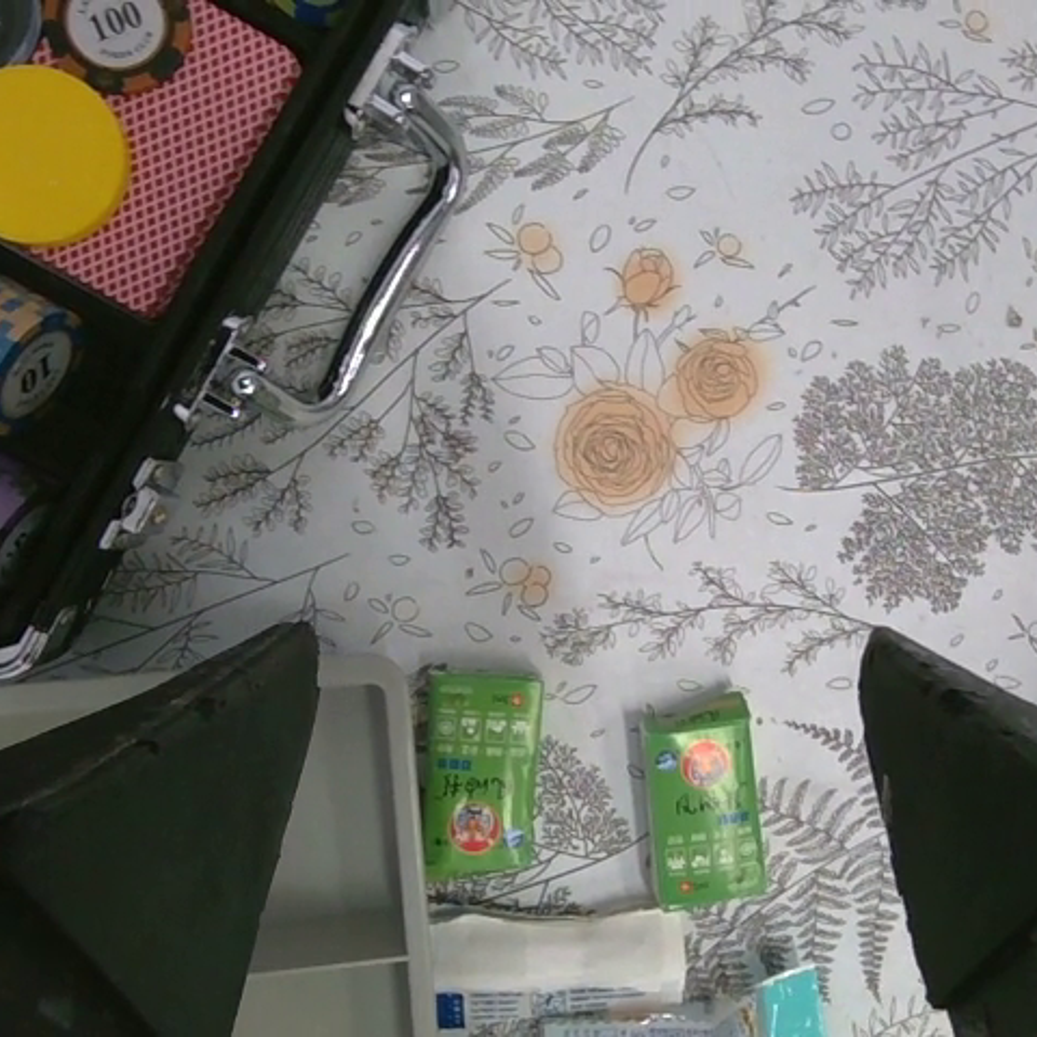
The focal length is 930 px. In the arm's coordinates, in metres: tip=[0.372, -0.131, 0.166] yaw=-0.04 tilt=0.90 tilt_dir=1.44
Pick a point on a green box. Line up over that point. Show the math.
Green box: at (701, 755)
Spot straight below the gripper: (532, 597)
Gap right in the picture ≈ 0.051 m
Gap up in the picture ≈ -0.048 m
Picture right, in the arm's axes = (cos(yaw), sin(yaw)) = (cos(-0.04), sin(-0.04)) = (0.999, -0.040)
Picture up, in the arm's axes = (-sin(yaw), cos(yaw)) = (0.040, 0.999)
Move = gap right × picture right + gap up × picture up = 0.051 × (0.999, -0.040) + (-0.048) × (0.040, 0.999) = (0.049, -0.050) m
Goal = tip + move = (0.372, -0.131) + (0.049, -0.050) = (0.421, -0.181) m
Distance to move = √(0.049² + (-0.050)²) = 0.070 m
Lined up already (within 0.02 m)? 0.070 ≥ 0.02, so no
